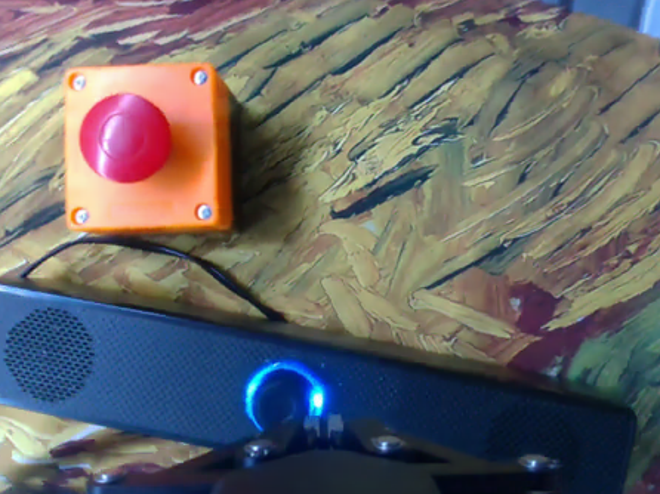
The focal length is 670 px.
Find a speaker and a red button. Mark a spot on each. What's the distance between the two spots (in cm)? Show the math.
Speaker: at (122, 361), depth ≈ 32.1 cm
Red button: at (126, 126), depth ≈ 29.1 cm
Gap in the image plane ≈ 10.8 cm
Depth gap = 32.1 - 29.1 = 3.0 cm
Distance = sqrt(gap in the image plane^2 + depth gap^2) = sqrt(10.8^2 + 3.0^2) = 11.2 cm
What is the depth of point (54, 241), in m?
0.380
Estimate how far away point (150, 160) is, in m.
0.294
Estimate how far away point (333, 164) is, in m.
0.374
